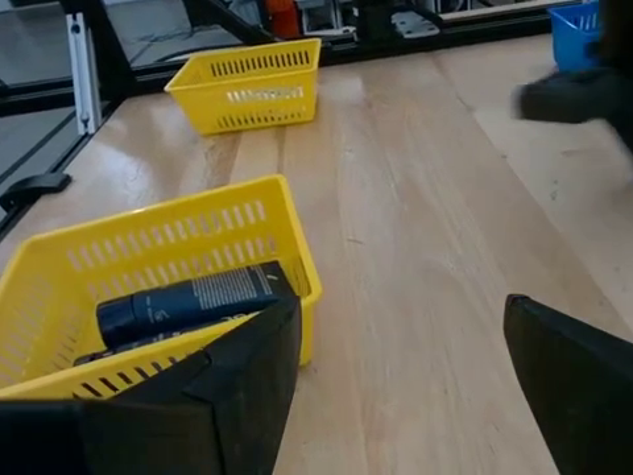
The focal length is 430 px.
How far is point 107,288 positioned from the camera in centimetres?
27.9

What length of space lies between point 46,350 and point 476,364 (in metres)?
0.22

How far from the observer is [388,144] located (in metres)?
0.39

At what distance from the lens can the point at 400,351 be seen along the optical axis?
0.719 ft

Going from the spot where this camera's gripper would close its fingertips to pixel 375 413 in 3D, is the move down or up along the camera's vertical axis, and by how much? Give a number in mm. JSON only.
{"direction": "down", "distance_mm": 63}

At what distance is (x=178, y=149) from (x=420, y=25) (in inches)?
14.77

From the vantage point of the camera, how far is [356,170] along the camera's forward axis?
36.8 cm

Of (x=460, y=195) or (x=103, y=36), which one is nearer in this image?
(x=460, y=195)

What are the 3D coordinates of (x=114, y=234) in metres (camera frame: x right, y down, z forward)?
(-0.120, -0.002, 0.266)

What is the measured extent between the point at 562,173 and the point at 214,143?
335mm

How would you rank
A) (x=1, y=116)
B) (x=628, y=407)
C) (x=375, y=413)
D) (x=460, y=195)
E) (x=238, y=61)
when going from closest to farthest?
1. (x=628, y=407)
2. (x=375, y=413)
3. (x=460, y=195)
4. (x=238, y=61)
5. (x=1, y=116)

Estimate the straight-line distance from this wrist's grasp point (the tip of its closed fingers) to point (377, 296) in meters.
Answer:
0.15

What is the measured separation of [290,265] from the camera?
0.26 meters

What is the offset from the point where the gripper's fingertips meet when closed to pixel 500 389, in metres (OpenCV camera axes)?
(0.065, 0.053, 0.084)

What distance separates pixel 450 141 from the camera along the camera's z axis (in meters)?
0.38

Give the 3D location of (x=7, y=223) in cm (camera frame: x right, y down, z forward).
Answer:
(-27.2, -1.2, 40.3)

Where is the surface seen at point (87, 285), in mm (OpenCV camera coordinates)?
(-140, 30, 276)

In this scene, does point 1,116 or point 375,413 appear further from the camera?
point 1,116

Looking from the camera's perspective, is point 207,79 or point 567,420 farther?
point 207,79

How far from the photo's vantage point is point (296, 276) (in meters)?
0.26

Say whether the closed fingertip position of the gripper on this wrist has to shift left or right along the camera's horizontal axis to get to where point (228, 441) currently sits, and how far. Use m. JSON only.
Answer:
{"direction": "left", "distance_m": 0.035}

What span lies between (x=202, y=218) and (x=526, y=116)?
0.687 feet

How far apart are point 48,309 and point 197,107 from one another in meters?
0.27

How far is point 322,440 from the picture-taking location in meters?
0.19

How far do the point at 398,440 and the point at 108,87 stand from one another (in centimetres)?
59.9

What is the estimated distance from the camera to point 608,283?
0.22m

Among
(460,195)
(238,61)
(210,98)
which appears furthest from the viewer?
(238,61)
